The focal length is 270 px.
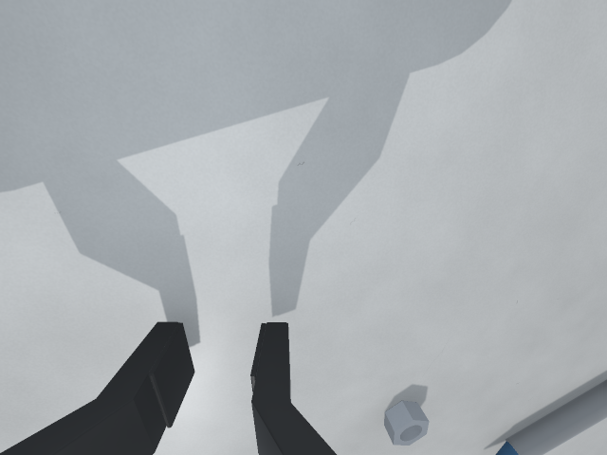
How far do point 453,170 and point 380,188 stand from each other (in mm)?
28

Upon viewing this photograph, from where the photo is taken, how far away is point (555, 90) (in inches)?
3.53

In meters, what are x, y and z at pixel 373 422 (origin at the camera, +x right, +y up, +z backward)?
(0.037, -0.105, -0.144)

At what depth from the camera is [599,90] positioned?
94 millimetres

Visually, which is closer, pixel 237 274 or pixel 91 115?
pixel 91 115

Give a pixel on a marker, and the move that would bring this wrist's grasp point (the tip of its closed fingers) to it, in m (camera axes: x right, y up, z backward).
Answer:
[560, 424], offset (0.196, -0.089, -0.087)

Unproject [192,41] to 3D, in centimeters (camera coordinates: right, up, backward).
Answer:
(-2.6, 4.4, -6.4)

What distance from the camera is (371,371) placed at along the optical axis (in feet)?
0.41

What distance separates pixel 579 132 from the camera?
0.10 meters

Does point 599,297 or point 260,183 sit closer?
point 260,183

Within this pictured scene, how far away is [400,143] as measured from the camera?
85 millimetres

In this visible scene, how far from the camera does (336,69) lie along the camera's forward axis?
0.07 meters

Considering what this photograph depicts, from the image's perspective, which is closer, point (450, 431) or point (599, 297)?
point (599, 297)

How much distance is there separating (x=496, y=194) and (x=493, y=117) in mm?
29

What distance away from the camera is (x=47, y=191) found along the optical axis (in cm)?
6.9

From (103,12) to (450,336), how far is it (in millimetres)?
167

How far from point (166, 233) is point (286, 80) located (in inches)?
2.19

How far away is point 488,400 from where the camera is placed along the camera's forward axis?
162mm

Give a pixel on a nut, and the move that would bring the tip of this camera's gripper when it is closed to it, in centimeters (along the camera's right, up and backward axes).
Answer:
(404,419), offset (7.7, -5.6, -4.4)
